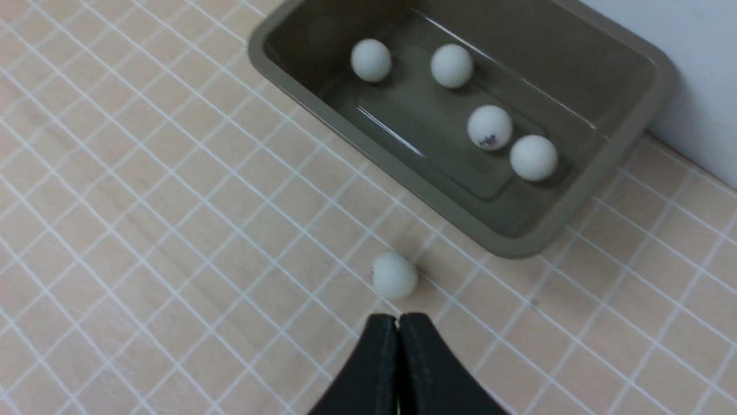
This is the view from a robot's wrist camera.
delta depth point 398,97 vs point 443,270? 0.070 metres.
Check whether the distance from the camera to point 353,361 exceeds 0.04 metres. Yes.
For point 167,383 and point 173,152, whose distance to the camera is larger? Point 173,152.
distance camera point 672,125 0.477 metres.
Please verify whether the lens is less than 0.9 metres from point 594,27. Yes.
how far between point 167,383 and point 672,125 0.498 metres.
